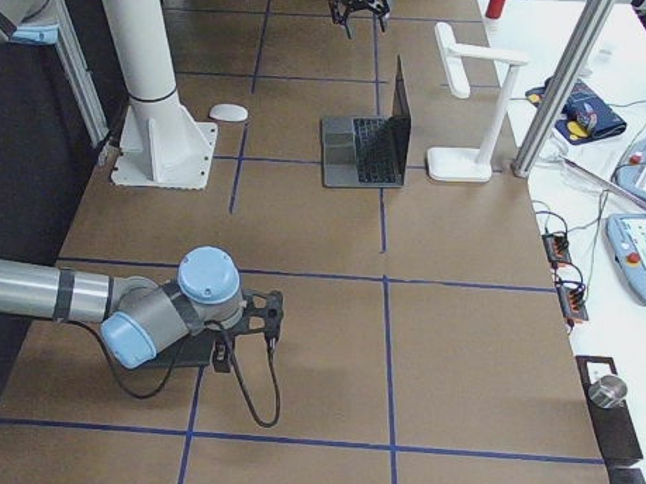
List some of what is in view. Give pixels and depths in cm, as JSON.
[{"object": "grey laptop", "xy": [358, 149], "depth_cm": 149.3}, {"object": "white computer mouse", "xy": [220, 111], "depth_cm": 158.1}, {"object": "blue printed pouch", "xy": [584, 114], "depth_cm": 172.1}, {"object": "metal cylinder on box", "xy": [608, 391], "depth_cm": 108.2}, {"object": "usb hub with cables", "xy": [556, 242], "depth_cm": 138.7}, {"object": "white desk lamp", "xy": [475, 163], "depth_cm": 144.2}]
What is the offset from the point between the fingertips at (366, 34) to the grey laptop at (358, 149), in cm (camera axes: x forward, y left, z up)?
20.3, -0.7, -23.2
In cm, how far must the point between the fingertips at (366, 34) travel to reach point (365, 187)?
37.7
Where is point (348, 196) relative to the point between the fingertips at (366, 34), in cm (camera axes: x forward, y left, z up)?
10.8, 3.3, -38.2
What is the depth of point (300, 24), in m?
1.896
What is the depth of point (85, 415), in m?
1.044
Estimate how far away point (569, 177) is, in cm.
158.9
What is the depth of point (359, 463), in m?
0.991
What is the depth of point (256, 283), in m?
1.228
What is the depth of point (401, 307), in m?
1.193
